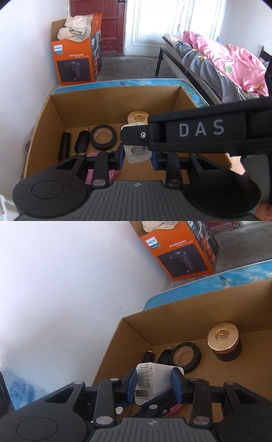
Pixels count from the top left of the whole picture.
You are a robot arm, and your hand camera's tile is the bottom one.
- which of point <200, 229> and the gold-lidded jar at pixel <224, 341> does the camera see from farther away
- Point <200, 229>
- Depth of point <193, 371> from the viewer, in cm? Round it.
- ~31 cm
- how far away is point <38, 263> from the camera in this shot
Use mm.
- ~759 mm
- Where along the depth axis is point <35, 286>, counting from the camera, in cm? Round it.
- ~75 cm
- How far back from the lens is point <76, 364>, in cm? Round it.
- ~89 cm
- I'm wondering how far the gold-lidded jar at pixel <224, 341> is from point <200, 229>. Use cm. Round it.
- ~122 cm
